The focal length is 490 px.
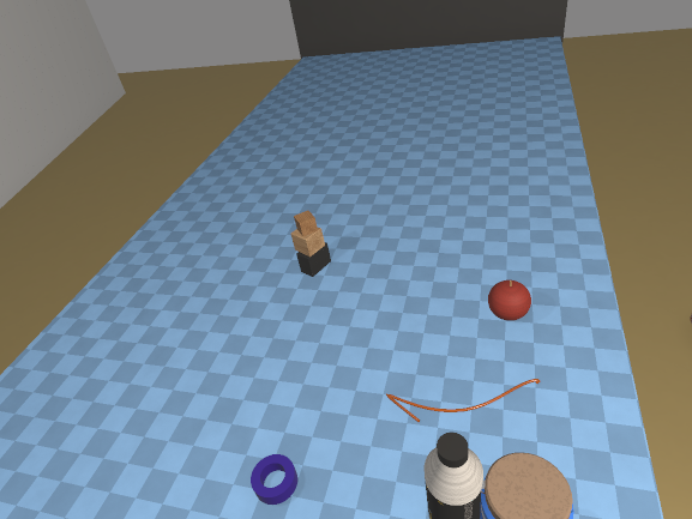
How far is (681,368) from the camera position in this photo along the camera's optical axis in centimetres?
160.3

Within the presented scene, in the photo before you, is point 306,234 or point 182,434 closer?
point 182,434

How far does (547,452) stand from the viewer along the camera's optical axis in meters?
0.600

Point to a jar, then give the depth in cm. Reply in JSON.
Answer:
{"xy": [524, 506], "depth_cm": 42.2}

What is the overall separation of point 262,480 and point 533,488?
0.337 metres

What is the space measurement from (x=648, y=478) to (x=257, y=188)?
983 mm

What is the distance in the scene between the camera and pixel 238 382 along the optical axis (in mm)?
759

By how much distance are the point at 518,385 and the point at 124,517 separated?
0.543m

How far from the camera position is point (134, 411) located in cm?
74.6

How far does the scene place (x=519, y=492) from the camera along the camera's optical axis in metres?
0.432

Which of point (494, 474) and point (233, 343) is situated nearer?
point (494, 474)

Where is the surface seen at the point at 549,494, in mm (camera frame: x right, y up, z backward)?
(178, -205, -427)

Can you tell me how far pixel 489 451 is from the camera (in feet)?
2.009

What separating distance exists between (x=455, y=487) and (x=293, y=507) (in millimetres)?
224

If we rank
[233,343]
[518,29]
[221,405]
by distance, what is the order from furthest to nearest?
[518,29], [233,343], [221,405]

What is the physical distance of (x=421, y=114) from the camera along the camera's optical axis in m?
1.437

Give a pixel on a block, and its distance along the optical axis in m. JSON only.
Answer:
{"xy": [314, 261], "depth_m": 0.920}

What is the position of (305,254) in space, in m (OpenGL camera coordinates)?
(-0.076, 0.009, -0.912)

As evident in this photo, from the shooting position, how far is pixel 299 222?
87.1 centimetres
